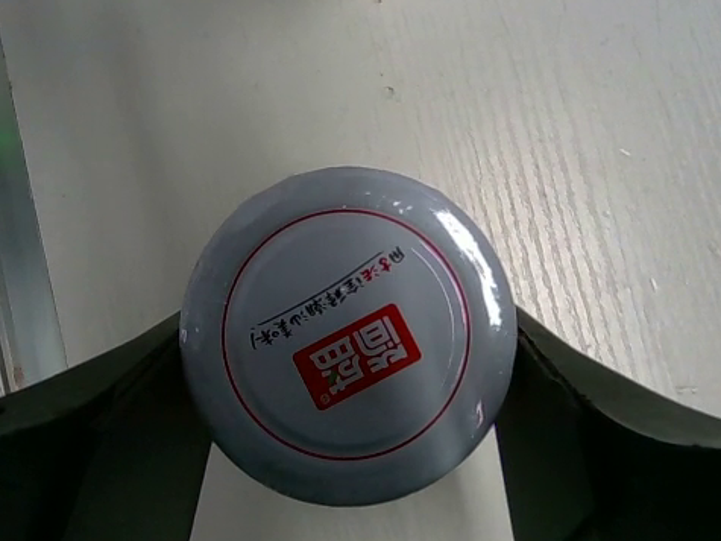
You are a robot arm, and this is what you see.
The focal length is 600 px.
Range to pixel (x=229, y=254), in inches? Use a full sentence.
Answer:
The distance from the camera to pixel (x=229, y=254) comes out to 4.2 inches.
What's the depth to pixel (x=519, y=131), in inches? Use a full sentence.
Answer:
Measured from the camera, pixel (x=519, y=131) is 8.0 inches away.
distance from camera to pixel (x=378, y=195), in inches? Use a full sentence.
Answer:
Relative to the camera, pixel (x=378, y=195) sits at a depth of 4.2 inches.
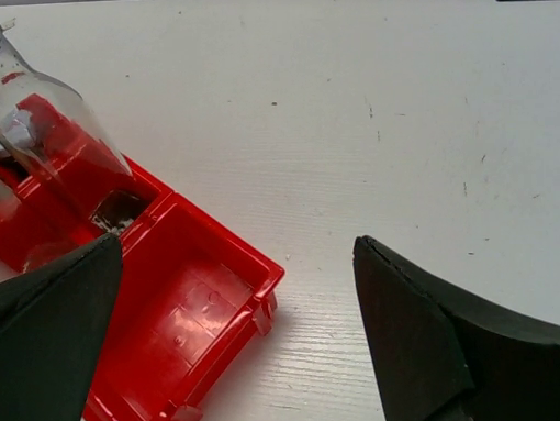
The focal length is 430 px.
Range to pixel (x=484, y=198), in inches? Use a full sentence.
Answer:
The distance from the camera to pixel (x=484, y=198) comes out to 16.8 inches.
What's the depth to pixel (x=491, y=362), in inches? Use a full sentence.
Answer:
Measured from the camera, pixel (x=491, y=362) is 2.6 inches away.
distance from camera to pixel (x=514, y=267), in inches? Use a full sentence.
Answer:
Relative to the camera, pixel (x=514, y=267) sits at a depth of 15.4 inches.
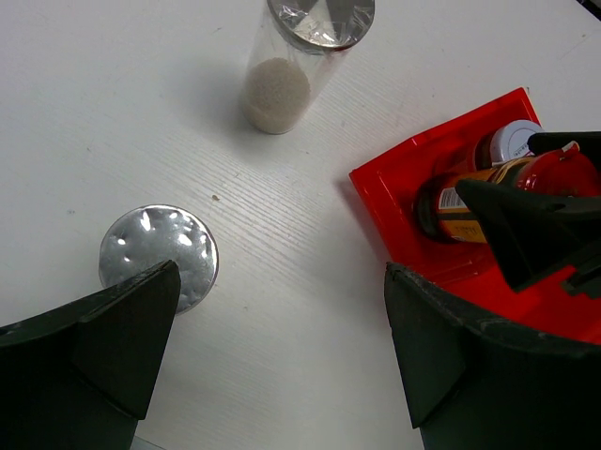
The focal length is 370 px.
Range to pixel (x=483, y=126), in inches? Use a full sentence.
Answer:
The distance from the camera to pixel (x=483, y=126) comes out to 13.4 inches.
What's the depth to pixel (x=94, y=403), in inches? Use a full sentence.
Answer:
Measured from the camera, pixel (x=94, y=403) is 3.5 inches away.
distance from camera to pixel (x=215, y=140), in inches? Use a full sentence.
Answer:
Relative to the camera, pixel (x=215, y=140) sits at a depth of 13.6 inches.
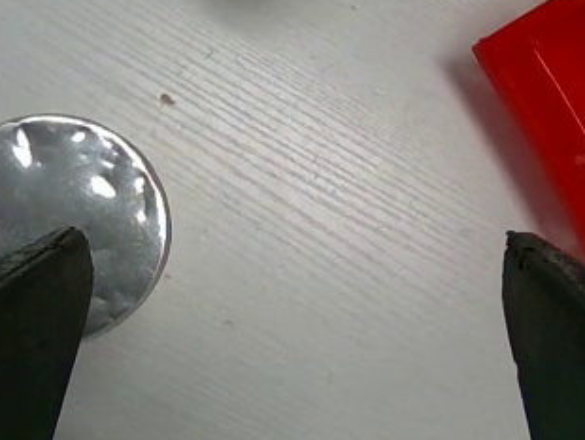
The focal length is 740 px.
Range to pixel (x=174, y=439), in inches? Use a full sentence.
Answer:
The distance from the camera to pixel (x=174, y=439) comes out to 13.1 inches.
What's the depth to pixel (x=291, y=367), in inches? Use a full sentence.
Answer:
Measured from the camera, pixel (x=291, y=367) is 13.5 inches away.
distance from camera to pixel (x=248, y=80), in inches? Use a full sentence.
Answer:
Relative to the camera, pixel (x=248, y=80) sits at a depth of 13.5 inches.
